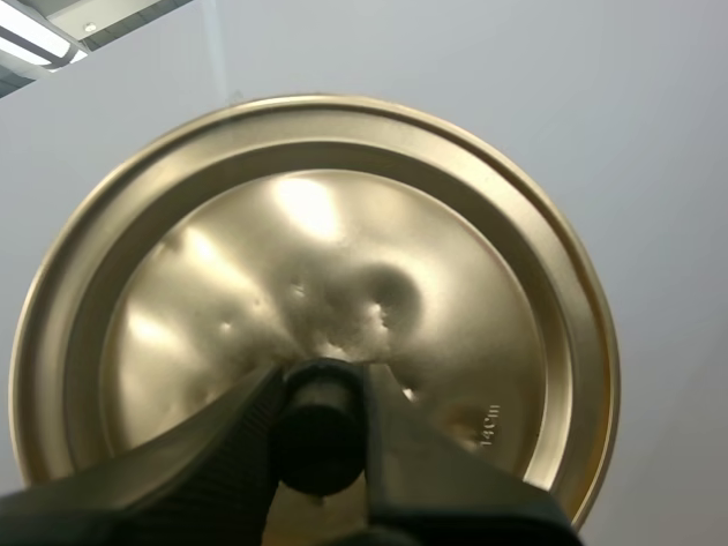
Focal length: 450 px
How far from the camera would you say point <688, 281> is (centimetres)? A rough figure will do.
40 cm.
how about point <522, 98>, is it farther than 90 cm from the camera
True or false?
False.
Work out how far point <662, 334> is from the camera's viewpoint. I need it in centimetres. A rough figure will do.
41 cm.
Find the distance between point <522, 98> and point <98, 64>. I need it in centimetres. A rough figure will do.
35 cm.
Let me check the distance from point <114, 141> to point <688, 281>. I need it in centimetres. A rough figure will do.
52 cm.
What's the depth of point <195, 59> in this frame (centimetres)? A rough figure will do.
37 cm.
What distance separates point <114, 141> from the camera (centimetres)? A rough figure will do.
37 cm.
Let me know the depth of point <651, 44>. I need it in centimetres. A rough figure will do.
36 cm.
